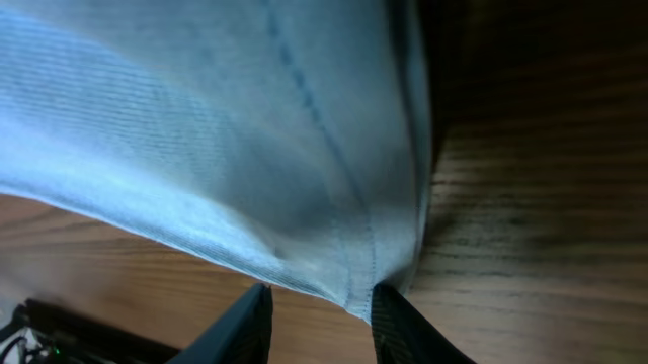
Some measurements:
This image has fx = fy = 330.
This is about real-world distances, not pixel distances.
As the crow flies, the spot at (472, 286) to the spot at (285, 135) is 6.1 cm.
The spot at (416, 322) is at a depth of 6.8 cm.
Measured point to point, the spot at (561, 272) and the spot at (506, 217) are 1.9 cm apart.
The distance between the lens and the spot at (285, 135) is 6.9 cm.
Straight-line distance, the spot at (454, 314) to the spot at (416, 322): 3.5 cm.
